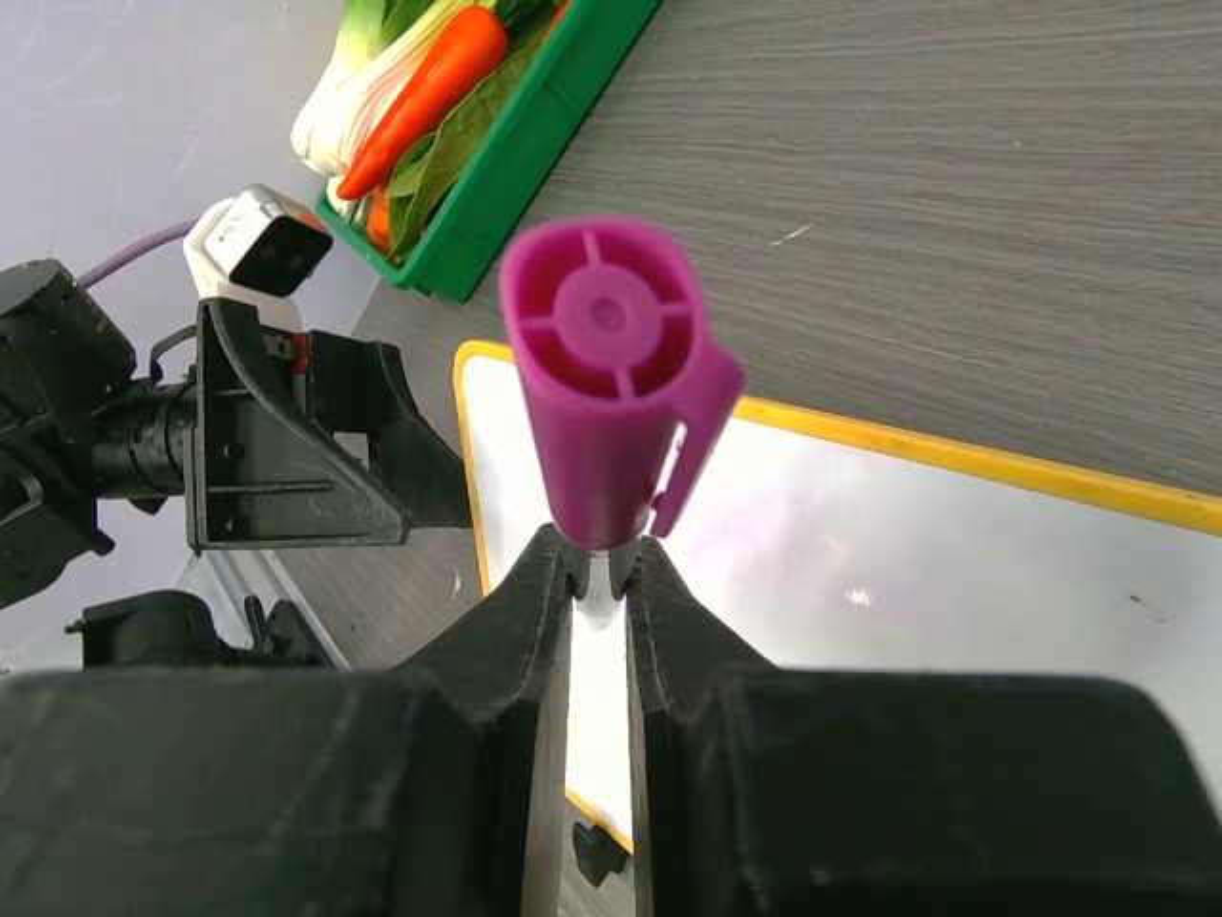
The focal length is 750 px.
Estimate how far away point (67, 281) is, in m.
0.318
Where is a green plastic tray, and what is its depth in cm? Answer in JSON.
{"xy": [596, 33], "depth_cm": 53.3}
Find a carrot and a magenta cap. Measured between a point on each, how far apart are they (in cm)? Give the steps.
Carrot: at (468, 48), depth ≈ 53.4 cm
Magenta cap: at (621, 362), depth ≈ 5.9 cm
Difference in the image plane ≈ 30.5 cm
Depth difference = 53.4 − 5.9 = 47.5 cm
Distance = √(difference in the image plane² + depth difference²) = √(30.5² + 47.5²) = 56.4 cm
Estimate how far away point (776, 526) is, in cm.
20.6
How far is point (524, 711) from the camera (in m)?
0.062
